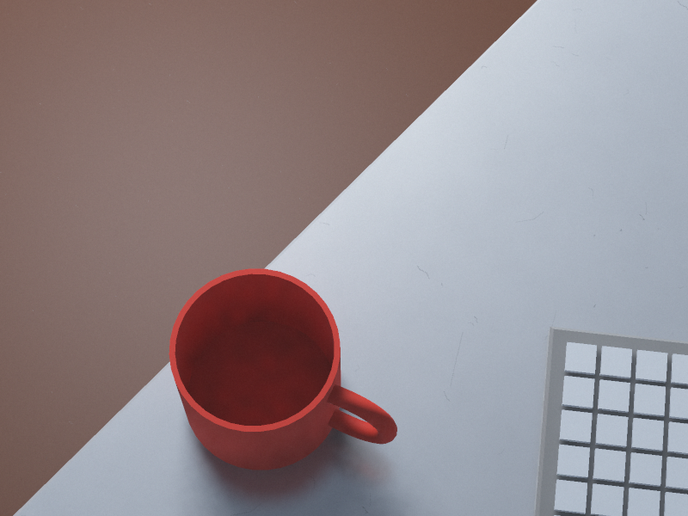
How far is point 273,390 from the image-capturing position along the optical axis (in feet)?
3.035

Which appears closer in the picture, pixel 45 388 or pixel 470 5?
pixel 45 388

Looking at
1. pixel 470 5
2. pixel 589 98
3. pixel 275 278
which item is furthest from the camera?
pixel 470 5

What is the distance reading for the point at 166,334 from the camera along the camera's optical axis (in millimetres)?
1730

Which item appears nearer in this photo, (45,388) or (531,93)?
(531,93)

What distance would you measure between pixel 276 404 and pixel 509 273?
150mm

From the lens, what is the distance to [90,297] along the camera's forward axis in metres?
1.744

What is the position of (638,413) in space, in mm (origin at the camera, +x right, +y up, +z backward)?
(156, -82, -907)

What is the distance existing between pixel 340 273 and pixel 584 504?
0.610ft

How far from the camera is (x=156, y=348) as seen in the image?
172.5 cm

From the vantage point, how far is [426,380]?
931mm

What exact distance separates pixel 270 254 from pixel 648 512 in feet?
2.997

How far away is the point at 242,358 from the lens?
0.931 meters

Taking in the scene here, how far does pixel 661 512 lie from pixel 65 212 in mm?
1013

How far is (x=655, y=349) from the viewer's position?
0.922 m

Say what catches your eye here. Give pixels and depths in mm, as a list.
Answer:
- mug [265,371]: 929 mm

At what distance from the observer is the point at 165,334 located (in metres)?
1.730

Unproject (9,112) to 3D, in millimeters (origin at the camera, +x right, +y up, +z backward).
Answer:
(-356, 155, -1818)
